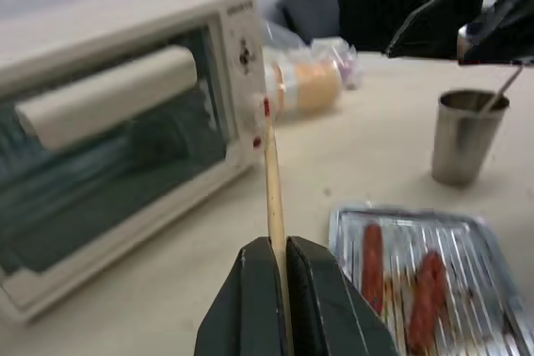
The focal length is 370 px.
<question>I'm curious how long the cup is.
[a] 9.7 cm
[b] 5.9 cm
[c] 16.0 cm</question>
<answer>[a] 9.7 cm</answer>
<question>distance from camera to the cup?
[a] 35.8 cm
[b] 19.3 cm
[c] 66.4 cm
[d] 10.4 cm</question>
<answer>[a] 35.8 cm</answer>
